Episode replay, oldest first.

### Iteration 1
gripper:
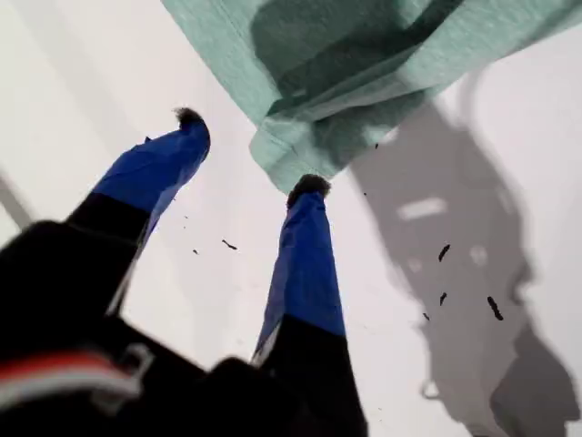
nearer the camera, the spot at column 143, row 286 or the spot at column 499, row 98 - the spot at column 499, row 98

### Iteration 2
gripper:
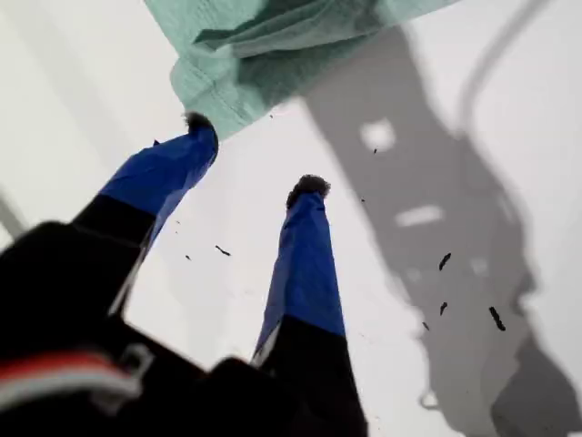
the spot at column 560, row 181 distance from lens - 173 mm

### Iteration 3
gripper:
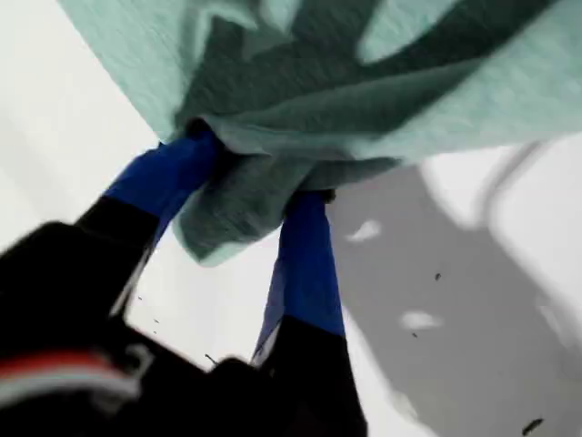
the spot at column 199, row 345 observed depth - 227 mm
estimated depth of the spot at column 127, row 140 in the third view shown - 190 mm

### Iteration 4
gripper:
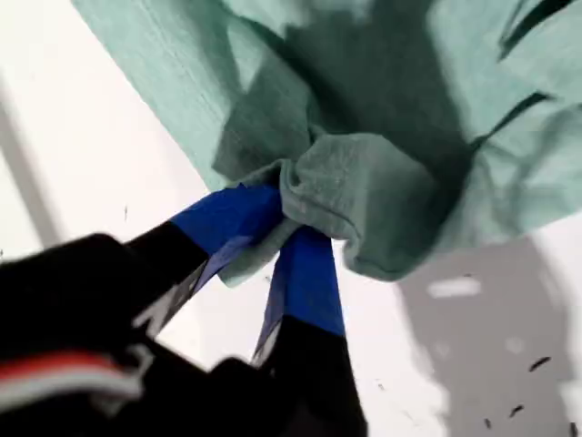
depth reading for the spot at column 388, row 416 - 236 mm
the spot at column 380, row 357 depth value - 222 mm
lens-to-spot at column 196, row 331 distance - 298 mm
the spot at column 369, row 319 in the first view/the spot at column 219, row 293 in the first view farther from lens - the spot at column 219, row 293 in the first view
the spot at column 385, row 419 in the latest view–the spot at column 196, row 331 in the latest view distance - 132 mm
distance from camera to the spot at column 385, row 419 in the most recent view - 237 mm
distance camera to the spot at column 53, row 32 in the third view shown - 177 mm
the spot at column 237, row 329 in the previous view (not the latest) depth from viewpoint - 208 mm
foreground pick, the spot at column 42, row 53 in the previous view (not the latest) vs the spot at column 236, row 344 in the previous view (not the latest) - the spot at column 42, row 53 in the previous view (not the latest)
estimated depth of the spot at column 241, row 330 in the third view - 208 mm
